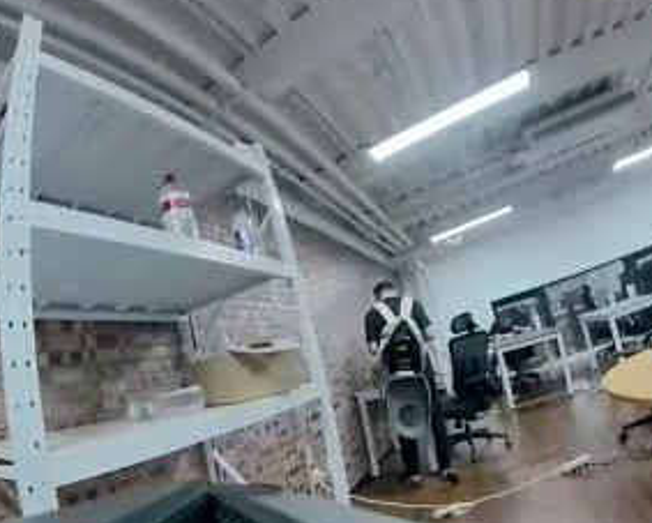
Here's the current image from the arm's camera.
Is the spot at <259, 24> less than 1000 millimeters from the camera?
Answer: no
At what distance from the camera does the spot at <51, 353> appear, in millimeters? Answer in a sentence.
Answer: Along the camera's viewing axis, the spot at <51, 353> is 861 millimeters out.
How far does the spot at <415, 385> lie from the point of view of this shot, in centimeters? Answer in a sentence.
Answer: Seen from the camera, the spot at <415, 385> lies at a depth of 247.3 centimeters.
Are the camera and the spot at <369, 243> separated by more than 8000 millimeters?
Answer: no
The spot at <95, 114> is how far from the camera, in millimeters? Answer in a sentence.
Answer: From the viewpoint of this photo, the spot at <95, 114> is 774 millimeters away.
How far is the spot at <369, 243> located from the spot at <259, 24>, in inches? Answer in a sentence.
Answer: As the crow flies, the spot at <369, 243> to the spot at <259, 24> is 135.4 inches.
